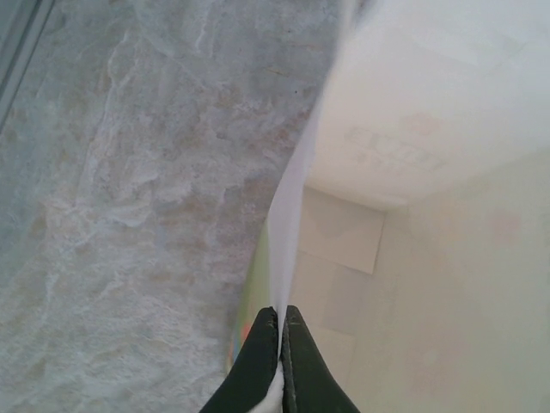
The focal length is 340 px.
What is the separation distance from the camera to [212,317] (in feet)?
1.047

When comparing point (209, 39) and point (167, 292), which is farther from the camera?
point (209, 39)

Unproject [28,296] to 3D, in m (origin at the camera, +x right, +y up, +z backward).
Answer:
(-0.222, -0.080, -0.302)

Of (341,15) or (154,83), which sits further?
(341,15)

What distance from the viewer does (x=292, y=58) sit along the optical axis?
1.297 ft

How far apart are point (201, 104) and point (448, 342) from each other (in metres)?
0.315

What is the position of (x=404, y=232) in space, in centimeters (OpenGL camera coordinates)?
(10.9, -2.1, -28.2)

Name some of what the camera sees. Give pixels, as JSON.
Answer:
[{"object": "paper bag", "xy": [412, 129]}]

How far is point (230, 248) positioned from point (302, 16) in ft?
0.968

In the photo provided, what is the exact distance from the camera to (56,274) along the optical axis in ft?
1.015

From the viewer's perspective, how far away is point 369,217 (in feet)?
1.110

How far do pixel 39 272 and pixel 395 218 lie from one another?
0.331 m

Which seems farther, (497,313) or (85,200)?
(85,200)

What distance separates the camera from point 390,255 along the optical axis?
299mm

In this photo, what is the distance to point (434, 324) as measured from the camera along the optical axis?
215 mm

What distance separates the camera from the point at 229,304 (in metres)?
0.324

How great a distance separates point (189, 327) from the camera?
31.5 centimetres

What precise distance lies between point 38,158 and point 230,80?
213 millimetres
